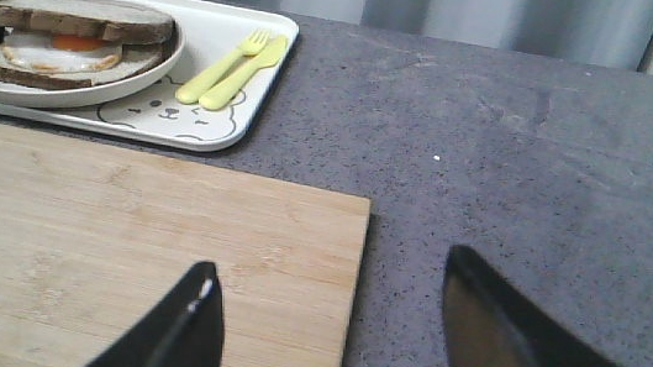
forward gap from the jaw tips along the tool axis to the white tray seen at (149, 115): 37.9 centimeters
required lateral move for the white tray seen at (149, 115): left
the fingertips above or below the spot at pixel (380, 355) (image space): above
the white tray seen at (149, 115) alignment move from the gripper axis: 15.2 centimeters left / 9.3 centimeters down
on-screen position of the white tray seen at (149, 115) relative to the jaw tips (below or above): above
